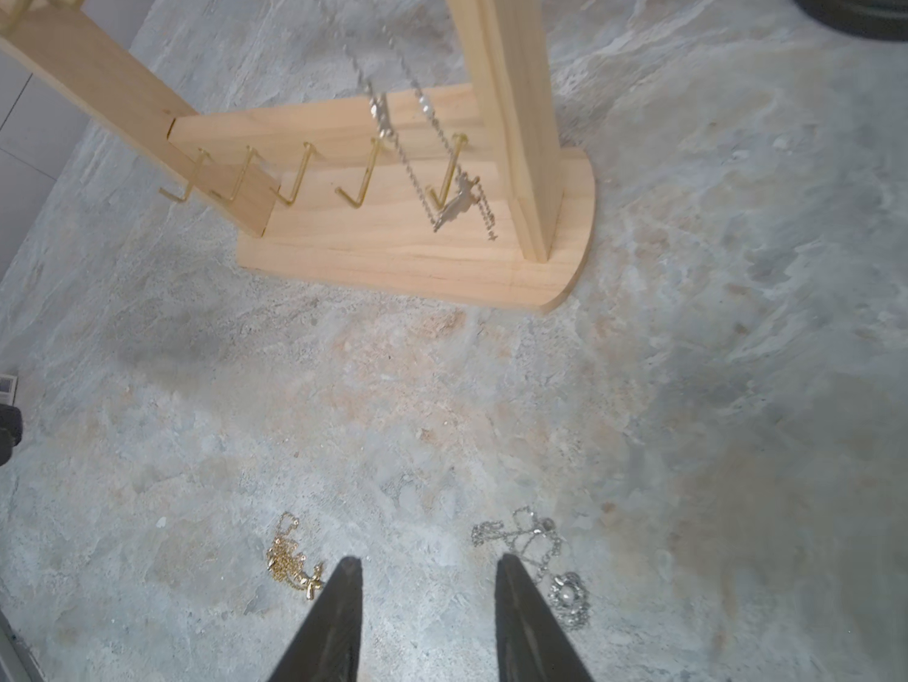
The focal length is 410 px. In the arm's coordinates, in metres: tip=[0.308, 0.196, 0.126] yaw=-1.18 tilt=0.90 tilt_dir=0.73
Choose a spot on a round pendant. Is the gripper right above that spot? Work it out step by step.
Round pendant: pixel (569, 595)
Going straight down, the gripper lands at: (523, 541)
Offset right in the picture ≈ 0.018 m
Offset up in the picture ≈ -0.019 m
Picture right, in the arm's axes = (cos(yaw), sin(yaw)) = (cos(-1.18), sin(-1.18)) = (0.381, -0.925)
Picture up, in the arm's axes = (-sin(yaw), cos(yaw)) = (0.925, 0.381)
Move = offset right × picture right + offset up × picture up = 0.018 × (0.381, -0.925) + (-0.019) × (0.925, 0.381) = (-0.011, -0.024) m
Goal = tip + move = (0.308, 0.196) + (-0.011, -0.024) = (0.297, 0.172) m
Distance to move = √((-0.011)² + (-0.024)²) = 0.026 m
Lined up (within 0.02 m)? 0.026 ≥ 0.02, so no
